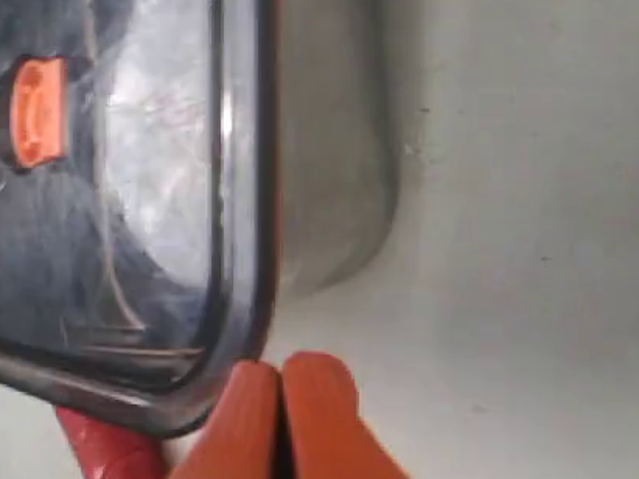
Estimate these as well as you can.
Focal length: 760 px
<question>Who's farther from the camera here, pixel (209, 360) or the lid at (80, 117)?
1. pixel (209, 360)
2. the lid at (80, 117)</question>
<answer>2</answer>
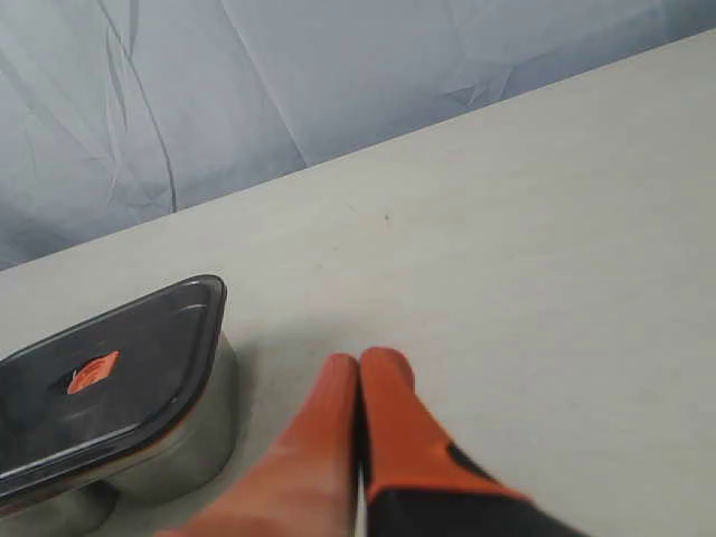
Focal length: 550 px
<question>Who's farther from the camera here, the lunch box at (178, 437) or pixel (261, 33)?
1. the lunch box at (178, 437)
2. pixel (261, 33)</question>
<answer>2</answer>
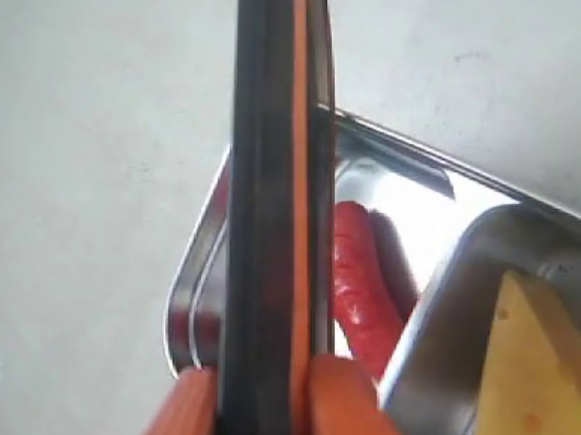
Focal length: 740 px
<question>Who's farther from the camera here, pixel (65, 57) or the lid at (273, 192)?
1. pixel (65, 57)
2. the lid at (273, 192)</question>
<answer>1</answer>
